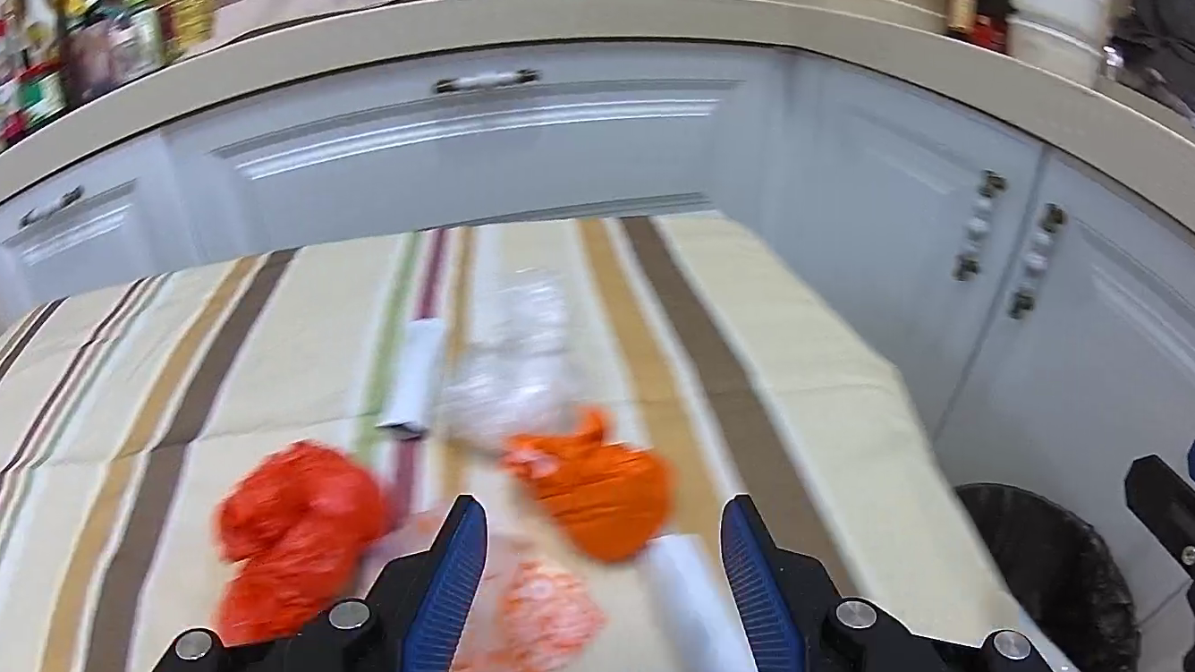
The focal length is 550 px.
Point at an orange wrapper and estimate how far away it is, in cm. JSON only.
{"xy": [604, 489], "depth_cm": 17.4}
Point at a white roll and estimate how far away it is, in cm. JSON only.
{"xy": [723, 664], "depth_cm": 15.2}
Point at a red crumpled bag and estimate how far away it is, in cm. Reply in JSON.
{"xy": [295, 535], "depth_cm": 14.8}
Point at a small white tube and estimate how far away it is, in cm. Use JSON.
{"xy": [415, 374], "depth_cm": 25.6}
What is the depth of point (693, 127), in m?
0.667
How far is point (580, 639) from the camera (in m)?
0.163
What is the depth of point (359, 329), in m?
0.299
